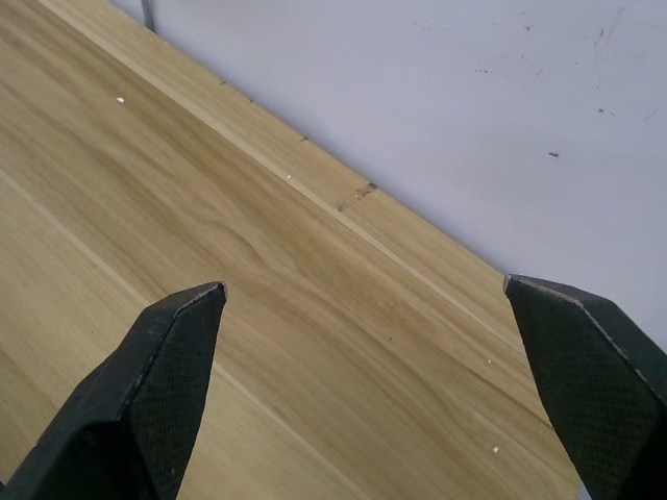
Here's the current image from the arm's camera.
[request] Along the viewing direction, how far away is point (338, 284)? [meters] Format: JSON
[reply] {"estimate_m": 0.277}
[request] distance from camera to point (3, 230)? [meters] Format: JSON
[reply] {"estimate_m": 0.244}
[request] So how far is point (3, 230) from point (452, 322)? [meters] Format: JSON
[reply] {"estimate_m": 0.294}
